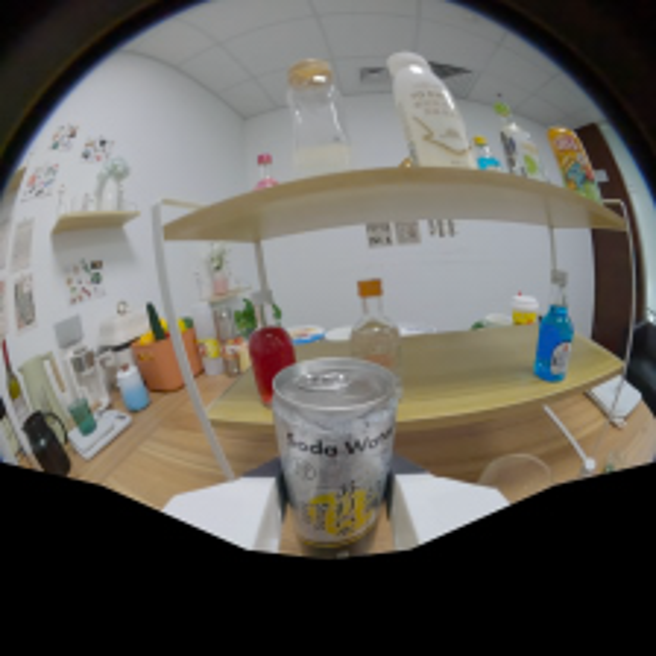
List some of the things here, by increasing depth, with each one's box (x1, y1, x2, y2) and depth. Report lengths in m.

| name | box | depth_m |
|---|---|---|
| clear glass bottle | [351, 278, 401, 398] | 0.178 |
| red liquid bottle | [249, 290, 296, 407] | 0.198 |
| clear glass bottle | [474, 135, 501, 173] | 0.204 |
| light blue bottle | [117, 363, 149, 413] | 0.488 |
| orange storage box | [132, 328, 202, 392] | 0.568 |
| white plastic bottle | [193, 302, 223, 375] | 0.653 |
| green plant | [208, 243, 228, 272] | 1.311 |

